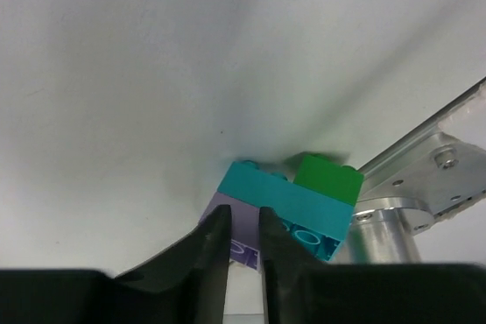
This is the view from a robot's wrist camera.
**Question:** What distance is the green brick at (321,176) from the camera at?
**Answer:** 17 cm

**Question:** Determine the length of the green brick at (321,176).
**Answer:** 3 cm

